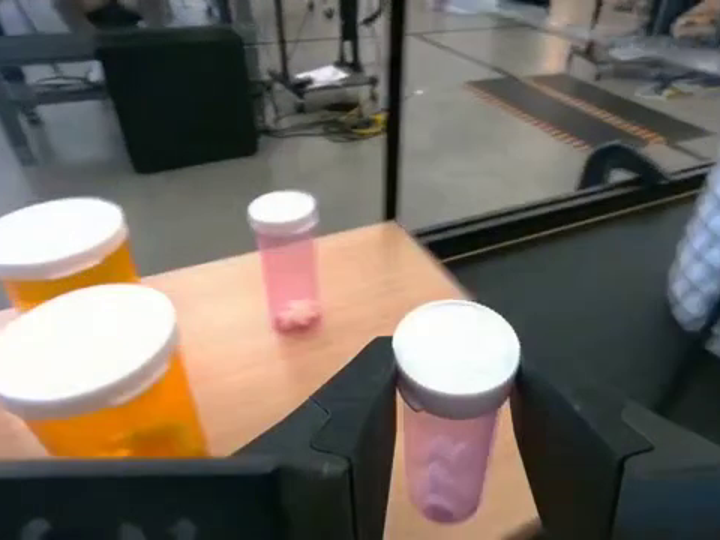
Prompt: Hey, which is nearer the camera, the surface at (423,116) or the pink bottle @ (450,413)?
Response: pink bottle @ (450,413)

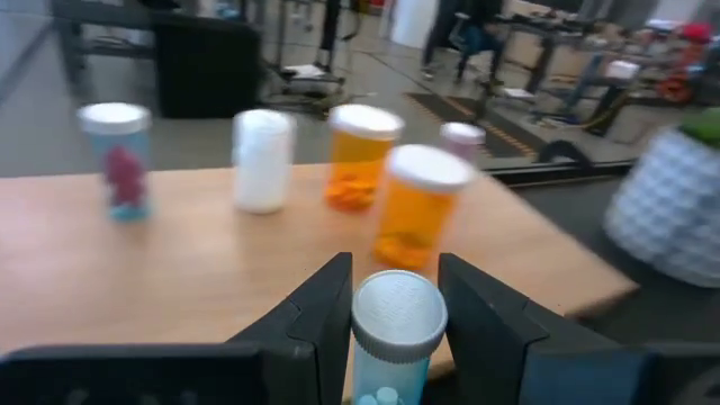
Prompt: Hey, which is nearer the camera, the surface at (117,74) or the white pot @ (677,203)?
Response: white pot @ (677,203)

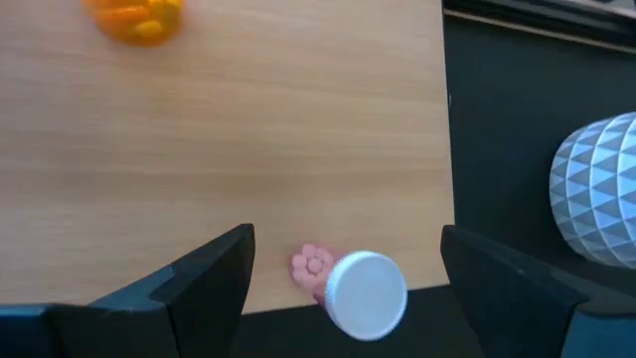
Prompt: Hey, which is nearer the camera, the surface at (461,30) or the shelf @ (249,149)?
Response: shelf @ (249,149)

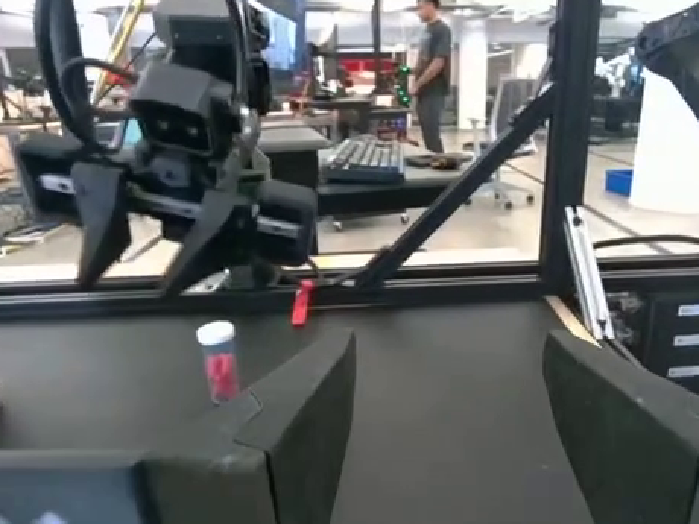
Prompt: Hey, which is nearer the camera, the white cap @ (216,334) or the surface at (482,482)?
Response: surface at (482,482)

